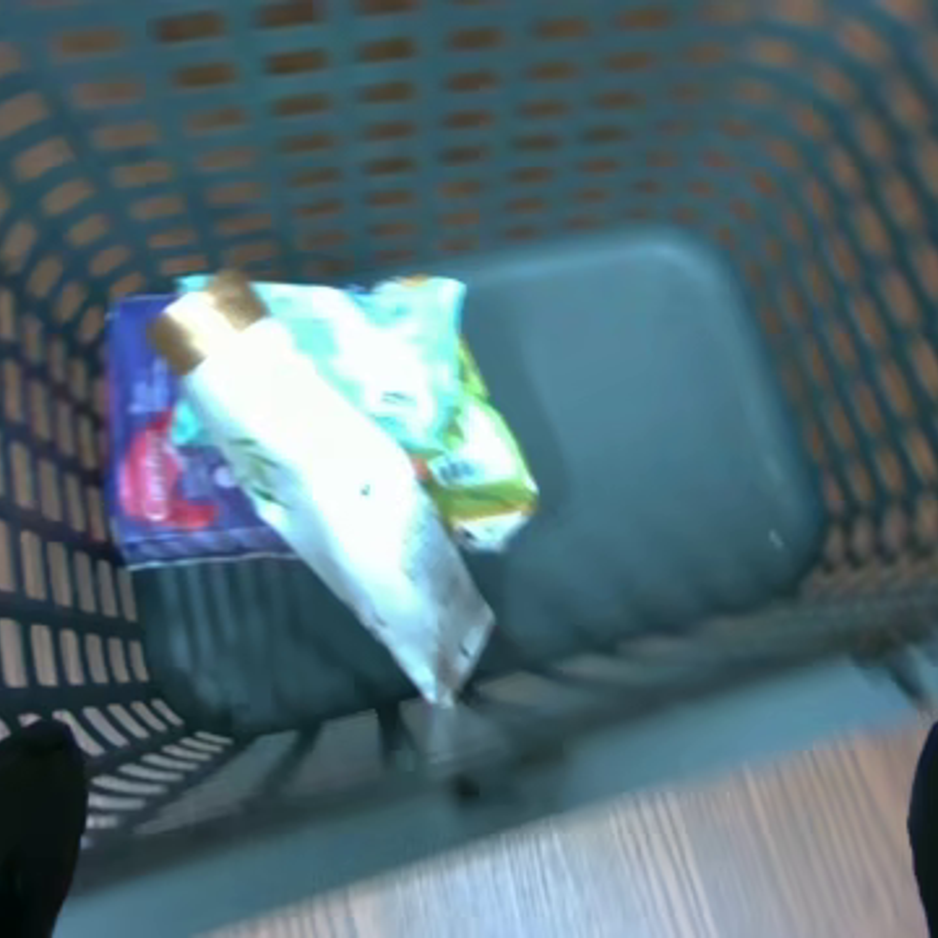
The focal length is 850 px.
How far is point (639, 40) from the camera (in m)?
0.335
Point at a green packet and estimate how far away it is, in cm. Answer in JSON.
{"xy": [379, 337], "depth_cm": 38.4}
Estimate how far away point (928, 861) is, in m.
0.084
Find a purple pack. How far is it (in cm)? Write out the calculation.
Pixel: (181, 509)
Opposite edges: (106, 337), (210, 559)
Apparent size = √((210 − 106)² + (559 − 337)²) = 245 px
True size ≈ 11.8 cm
Depth = focal length × true size ÷ apparent size = 850 × 11.8 ÷ 245 = 40.9 cm
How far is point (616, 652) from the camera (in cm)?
43.5
